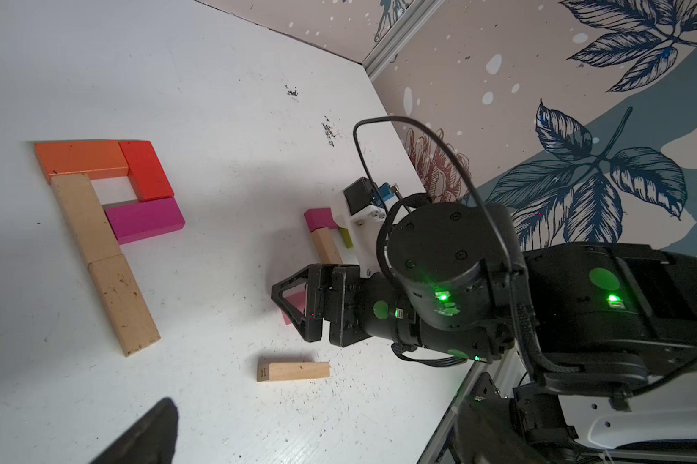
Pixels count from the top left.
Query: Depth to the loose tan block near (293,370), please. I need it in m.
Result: About 0.287 m
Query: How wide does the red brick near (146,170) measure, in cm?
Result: About 3.2 cm
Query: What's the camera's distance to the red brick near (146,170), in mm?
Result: About 279 mm
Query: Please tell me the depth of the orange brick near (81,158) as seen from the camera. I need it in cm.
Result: About 24.8 cm
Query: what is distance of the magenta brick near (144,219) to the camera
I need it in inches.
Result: About 10.3 in
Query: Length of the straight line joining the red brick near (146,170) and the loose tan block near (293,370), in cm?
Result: About 23.6 cm
